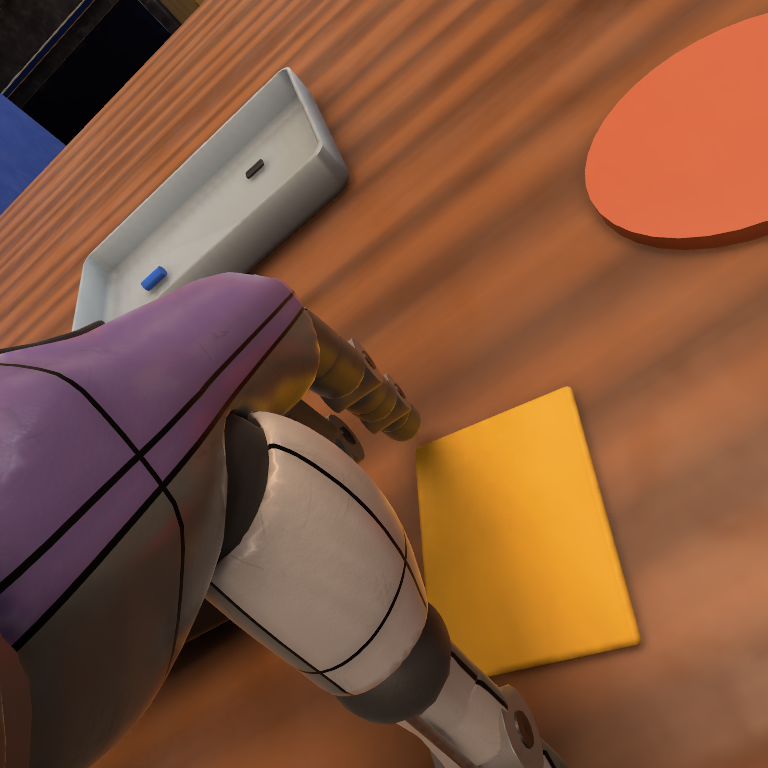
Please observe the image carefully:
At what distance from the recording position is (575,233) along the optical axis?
241 millimetres

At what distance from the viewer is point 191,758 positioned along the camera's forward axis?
0.226m

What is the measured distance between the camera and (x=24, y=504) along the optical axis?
5.9 centimetres

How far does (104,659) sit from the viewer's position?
62 millimetres

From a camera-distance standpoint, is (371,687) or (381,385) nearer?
(371,687)

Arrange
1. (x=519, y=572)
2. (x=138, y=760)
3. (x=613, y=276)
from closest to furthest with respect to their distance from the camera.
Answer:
(x=519, y=572) → (x=613, y=276) → (x=138, y=760)

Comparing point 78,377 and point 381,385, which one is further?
point 381,385

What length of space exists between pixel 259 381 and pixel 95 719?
0.175 feet

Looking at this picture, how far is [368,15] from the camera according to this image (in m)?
0.482

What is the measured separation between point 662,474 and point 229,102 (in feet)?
1.763

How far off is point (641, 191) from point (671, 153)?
17 mm

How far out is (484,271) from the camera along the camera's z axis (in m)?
0.261

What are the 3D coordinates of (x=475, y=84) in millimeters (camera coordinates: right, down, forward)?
(48, -157, 339)

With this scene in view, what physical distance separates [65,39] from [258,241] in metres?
2.522

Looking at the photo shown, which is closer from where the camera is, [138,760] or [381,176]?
[138,760]

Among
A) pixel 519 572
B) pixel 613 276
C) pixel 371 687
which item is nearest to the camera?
pixel 371 687

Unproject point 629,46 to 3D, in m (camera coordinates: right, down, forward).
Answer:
(0.106, -0.145, 0.277)

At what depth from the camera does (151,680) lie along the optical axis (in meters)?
0.070

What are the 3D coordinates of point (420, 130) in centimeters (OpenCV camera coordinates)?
(2.0, -13.7, 34.9)

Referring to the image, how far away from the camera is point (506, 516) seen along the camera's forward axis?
7.65 inches

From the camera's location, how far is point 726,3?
0.834ft

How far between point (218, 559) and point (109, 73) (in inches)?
110.97

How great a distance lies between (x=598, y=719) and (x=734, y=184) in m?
0.162
